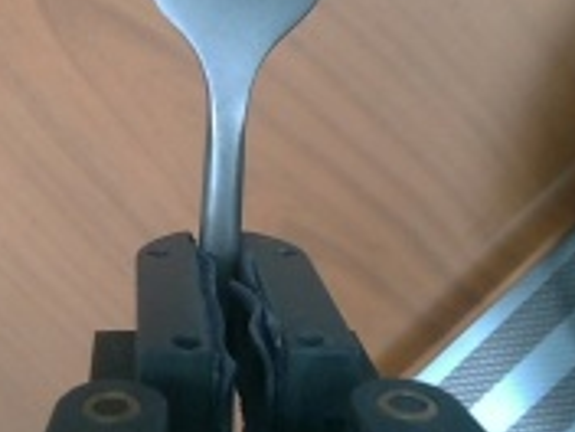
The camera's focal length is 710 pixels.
- What is the direct line distance between the spot at pixel (344, 148) and the spot at pixel (413, 243) in centimeters? Reply in plain English.
- Roughly 3.3cm.
- camera to the spot at pixel (4, 342) distance pls
Answer in centimeters. Reply in plain English.
- Estimated at 20.2cm.
- Tell me the distance between the spot at pixel (174, 126) and the spot at pixel (390, 214). Answer in centimeters. Reply in plain English.
- approx 6.6cm
